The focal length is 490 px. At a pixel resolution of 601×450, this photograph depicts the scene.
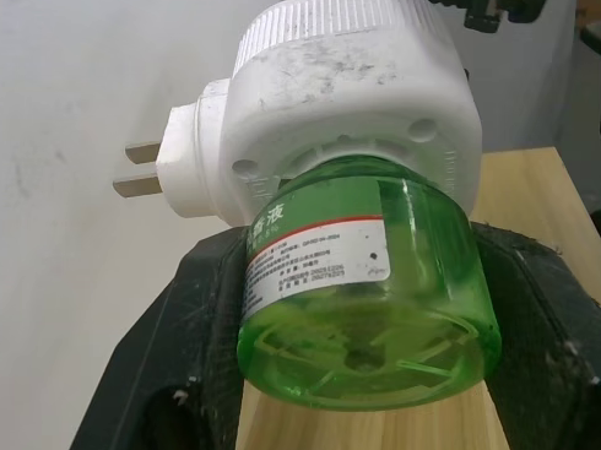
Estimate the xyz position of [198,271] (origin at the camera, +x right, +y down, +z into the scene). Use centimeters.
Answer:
(-1.6, 0.7, 7.5)

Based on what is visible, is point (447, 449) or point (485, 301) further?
point (447, 449)

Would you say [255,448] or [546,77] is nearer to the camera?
[255,448]

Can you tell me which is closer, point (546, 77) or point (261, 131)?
point (261, 131)

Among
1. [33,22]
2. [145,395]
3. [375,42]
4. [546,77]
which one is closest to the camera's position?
[145,395]

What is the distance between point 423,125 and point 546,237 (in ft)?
1.064

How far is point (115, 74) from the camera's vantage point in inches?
11.20

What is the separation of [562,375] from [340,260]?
0.032m

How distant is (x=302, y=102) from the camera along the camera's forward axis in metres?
0.088

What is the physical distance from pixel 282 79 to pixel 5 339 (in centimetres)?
18.5

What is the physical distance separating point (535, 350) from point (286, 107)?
0.057 m

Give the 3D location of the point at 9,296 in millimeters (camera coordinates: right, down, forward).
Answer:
(-125, 30, 211)

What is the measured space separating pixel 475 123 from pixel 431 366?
46 millimetres

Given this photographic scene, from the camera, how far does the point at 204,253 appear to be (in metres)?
0.080

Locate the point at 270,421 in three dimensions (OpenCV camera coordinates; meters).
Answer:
(-0.018, 0.117, 0.295)

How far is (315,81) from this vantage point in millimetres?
88

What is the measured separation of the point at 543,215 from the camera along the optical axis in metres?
0.391

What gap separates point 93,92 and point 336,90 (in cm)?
22.1

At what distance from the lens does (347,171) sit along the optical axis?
0.250 feet

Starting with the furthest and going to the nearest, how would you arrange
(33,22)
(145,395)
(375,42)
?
(33,22) → (375,42) → (145,395)

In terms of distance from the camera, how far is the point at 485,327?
0.224 ft

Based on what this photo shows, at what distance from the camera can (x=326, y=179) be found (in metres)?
0.076

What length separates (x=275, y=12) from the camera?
0.102 meters
